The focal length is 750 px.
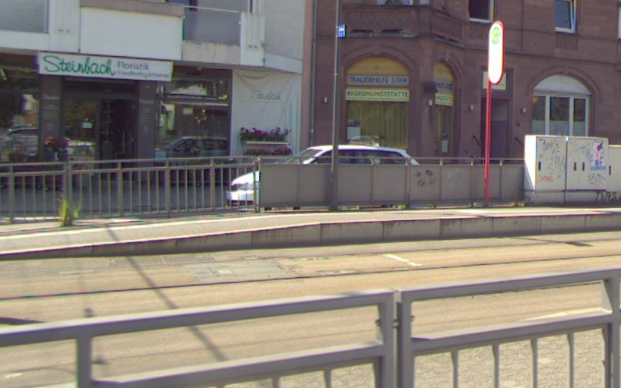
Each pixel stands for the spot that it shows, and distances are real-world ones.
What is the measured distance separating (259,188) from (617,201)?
7839 millimetres

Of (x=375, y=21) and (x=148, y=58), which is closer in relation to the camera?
(x=148, y=58)

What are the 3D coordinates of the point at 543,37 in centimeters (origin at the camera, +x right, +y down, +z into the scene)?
(852, -553, 2641)

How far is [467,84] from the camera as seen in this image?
25523mm

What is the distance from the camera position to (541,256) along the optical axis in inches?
399

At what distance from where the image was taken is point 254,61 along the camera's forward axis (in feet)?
70.0

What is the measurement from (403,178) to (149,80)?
10327 millimetres

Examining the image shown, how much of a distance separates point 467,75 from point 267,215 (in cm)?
1508

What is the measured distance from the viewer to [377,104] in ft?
79.6

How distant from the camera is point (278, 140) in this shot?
907 inches

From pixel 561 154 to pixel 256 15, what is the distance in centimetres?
993

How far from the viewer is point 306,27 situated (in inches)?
926

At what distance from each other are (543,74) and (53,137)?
16.2m

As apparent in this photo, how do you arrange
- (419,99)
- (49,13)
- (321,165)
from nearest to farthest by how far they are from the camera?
(321,165) → (49,13) → (419,99)

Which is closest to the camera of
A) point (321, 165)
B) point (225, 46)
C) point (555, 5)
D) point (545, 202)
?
point (321, 165)

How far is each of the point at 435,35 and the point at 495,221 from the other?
1318 centimetres

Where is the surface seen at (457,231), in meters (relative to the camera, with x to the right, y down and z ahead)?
(2.37, 0.62, 12.12)

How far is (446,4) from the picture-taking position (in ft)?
82.4

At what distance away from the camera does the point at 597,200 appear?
15.4 m

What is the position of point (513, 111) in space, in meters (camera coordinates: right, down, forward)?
(7.26, -2.84, 26.17)

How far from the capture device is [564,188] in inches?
601

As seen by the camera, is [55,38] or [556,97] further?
[556,97]
